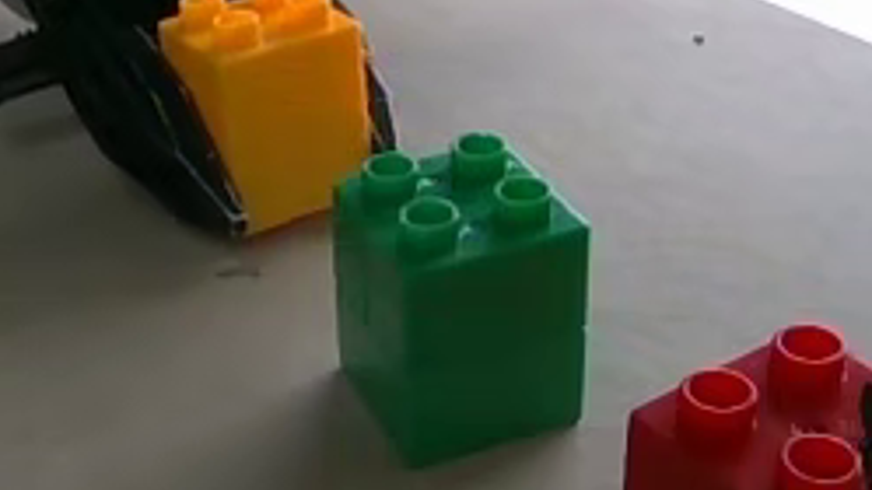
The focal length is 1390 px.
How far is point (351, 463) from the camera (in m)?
0.222
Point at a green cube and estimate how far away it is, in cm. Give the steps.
Position in the image: (457, 250)
Edges: (456, 142), (473, 449)
Apparent span = sqrt((473 - 456)**2 + (449 - 142)**2) = 307 px
Actual span ~ 4.9 cm
Distance from the camera = focal length * actual span / apparent span = 1390 * 4.9 / 307 = 22.2 cm
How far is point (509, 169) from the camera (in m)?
0.222
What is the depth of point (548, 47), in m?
0.336
